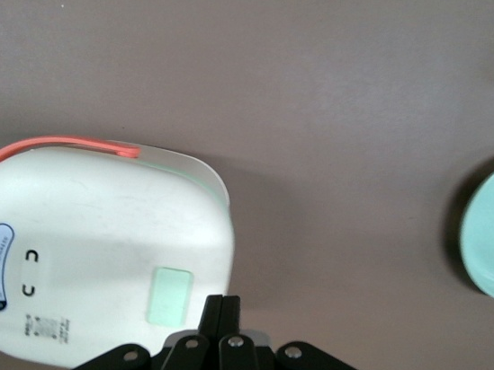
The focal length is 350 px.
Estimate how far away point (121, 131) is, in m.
0.393
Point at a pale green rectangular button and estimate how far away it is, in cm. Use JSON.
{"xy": [169, 296], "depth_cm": 23.6}
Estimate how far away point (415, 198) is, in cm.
42.4
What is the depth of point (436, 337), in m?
0.464
